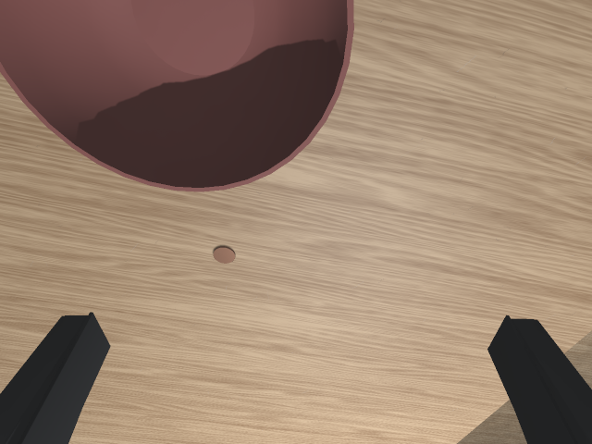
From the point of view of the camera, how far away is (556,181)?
0.976 ft

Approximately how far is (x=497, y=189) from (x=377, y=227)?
0.100m

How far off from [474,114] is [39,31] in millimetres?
273

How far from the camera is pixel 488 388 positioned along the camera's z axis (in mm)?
495

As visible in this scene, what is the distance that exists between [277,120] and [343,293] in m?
0.211

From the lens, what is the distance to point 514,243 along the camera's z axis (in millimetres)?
338

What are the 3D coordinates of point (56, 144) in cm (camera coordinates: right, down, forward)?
(-18.0, -5.8, 28.1)

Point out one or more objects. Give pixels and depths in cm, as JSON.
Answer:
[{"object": "coin", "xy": [224, 254], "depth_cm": 34.7}, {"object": "bowl", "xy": [179, 81], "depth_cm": 24.6}]

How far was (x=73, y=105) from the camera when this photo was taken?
8.54 inches

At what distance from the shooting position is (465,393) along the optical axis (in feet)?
1.656

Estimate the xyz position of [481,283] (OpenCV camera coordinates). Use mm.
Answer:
(184, 61, 371)

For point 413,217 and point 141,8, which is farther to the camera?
point 413,217

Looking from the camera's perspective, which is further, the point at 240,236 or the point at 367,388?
the point at 367,388

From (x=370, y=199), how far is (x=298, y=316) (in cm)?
16.7

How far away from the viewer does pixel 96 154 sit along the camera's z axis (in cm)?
21.8

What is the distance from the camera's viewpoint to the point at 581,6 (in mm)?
222

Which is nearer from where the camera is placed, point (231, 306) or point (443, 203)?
point (443, 203)

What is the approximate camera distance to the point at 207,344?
17.32 inches
